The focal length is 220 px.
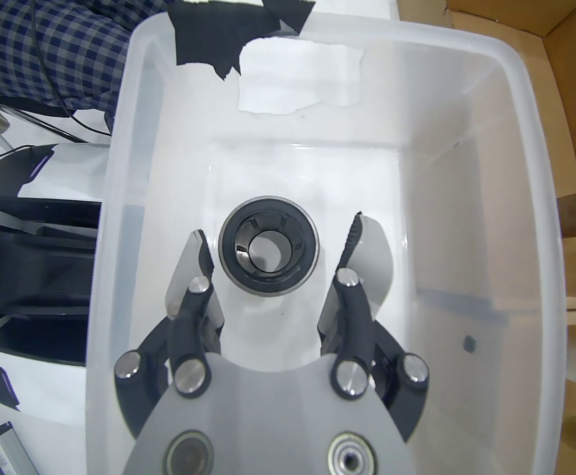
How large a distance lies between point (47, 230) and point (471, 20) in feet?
2.825

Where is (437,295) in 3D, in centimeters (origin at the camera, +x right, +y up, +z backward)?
(11.2, -4.8, -14.9)

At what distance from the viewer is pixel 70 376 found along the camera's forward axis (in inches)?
14.34

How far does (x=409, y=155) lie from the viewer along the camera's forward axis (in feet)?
0.601

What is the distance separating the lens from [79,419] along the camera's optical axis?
1.174ft

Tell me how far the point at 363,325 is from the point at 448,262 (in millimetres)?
113

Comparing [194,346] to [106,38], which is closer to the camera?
[194,346]

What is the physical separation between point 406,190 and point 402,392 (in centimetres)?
16.5

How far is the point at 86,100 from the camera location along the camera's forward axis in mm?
317

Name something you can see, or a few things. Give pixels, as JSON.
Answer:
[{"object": "black ring-shaped bearing", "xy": [268, 246]}]

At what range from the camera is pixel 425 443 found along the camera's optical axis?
141 mm

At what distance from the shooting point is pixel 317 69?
11.8 cm

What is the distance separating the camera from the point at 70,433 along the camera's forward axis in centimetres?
35.4

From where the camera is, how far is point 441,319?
0.143 metres

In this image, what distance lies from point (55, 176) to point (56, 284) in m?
0.227

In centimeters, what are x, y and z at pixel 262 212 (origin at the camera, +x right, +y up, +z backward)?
(-1.0, 0.9, -11.7)

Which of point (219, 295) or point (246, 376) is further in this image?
point (219, 295)

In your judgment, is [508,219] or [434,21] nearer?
[508,219]
